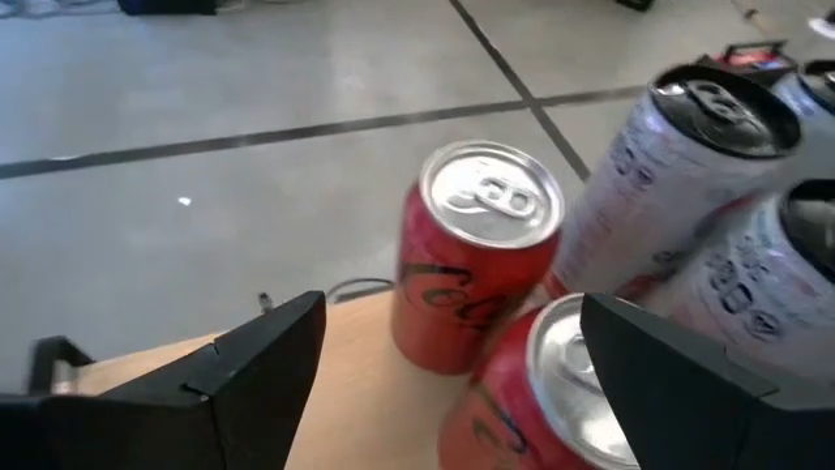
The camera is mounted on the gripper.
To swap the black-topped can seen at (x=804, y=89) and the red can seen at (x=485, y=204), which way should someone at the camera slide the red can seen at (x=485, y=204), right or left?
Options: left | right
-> right
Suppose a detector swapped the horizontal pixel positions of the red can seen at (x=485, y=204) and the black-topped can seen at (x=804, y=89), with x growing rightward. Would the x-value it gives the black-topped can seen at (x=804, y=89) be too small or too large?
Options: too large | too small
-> too small
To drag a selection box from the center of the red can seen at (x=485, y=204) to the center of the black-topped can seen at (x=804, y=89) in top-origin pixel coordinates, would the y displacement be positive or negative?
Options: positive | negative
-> negative
